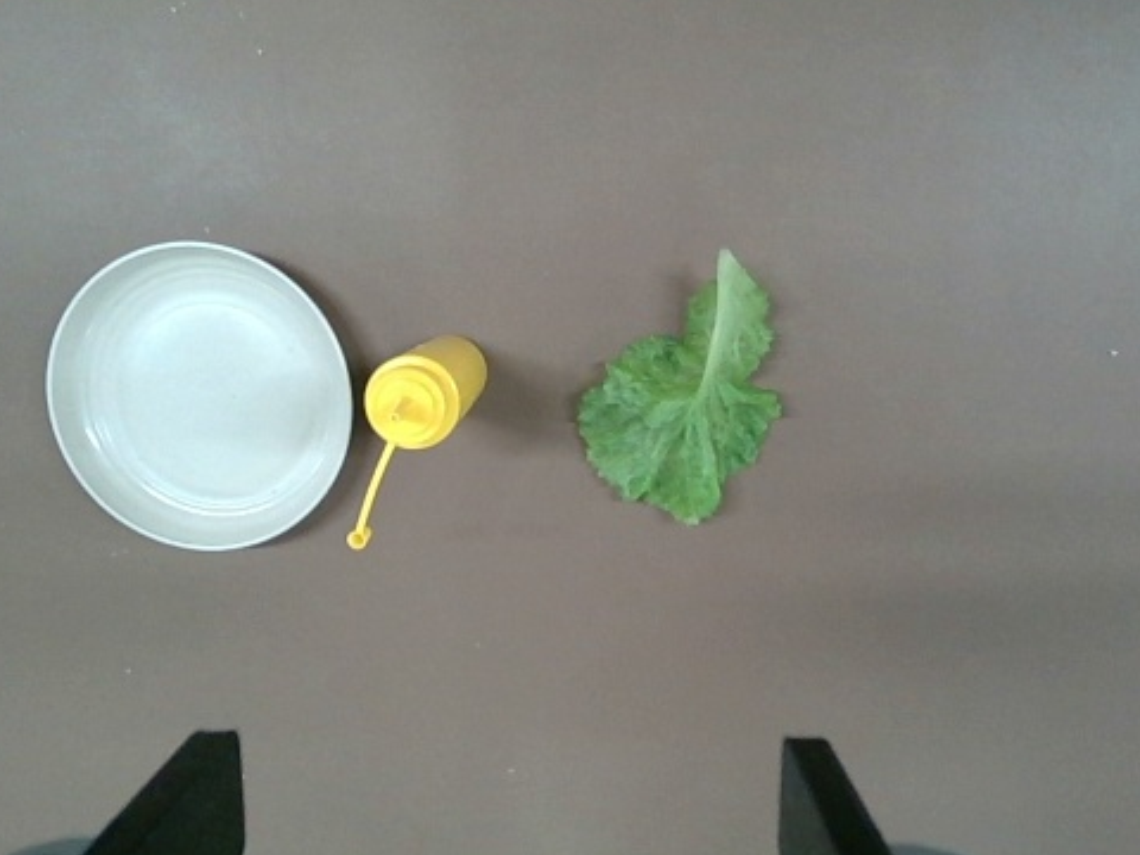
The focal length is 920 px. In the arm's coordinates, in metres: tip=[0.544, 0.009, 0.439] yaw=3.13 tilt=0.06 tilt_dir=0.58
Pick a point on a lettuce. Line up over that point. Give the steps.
Lettuce: pixel (682, 409)
Where the gripper would land: (588, 418)
Error right in the image ≈ 0.060 m
Error up in the image ≈ 0.007 m
Image right, in the arm's axes = (cos(yaw), sin(yaw)) = (cos(3.13), sin(3.13)) = (-1.000, 0.012)
Image up, in the arm's axes = (-sin(yaw), cos(yaw)) = (-0.012, -1.000)
Move = error right · image right + error up · image up = 0.060 · (-1.000, 0.012) + 0.007 · (-0.012, -1.000) = (-0.060, -0.006) m
Target = tip + move = (0.544, 0.009) + (-0.060, -0.006) = (0.484, 0.003) m
Distance to move = √((-0.060)² + (-0.006)²) = 0.060 m
Lined up before moving (within 0.02 m)? 0.060 ≥ 0.02, so no
